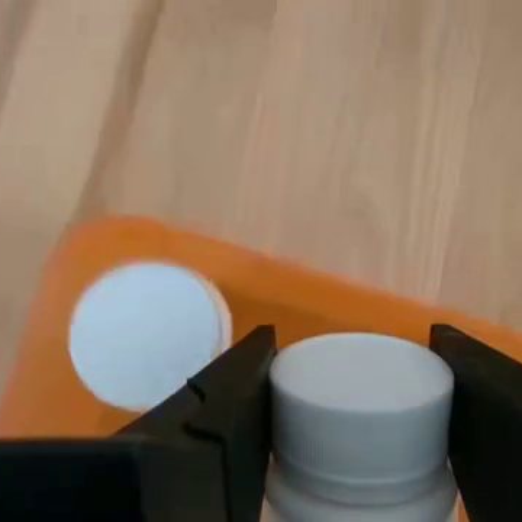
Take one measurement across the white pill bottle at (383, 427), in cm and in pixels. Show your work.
Actual span ≈ 3.0 cm
Edges: (273, 427), (447, 427)
Span in the image = 447 - 273 = 174 px
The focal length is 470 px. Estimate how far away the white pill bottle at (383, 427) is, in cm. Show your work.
Depth = focal length · actual span / span in the image = 470 · 3.0 / 174 = 8.1 cm
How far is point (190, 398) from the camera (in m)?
0.070
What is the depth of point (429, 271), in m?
0.199
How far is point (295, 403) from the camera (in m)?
0.079
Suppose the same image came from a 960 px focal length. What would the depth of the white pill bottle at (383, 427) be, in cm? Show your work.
Depth = focal length · actual span / span in the image = 960 · 3.0 / 174 = 16.6 cm
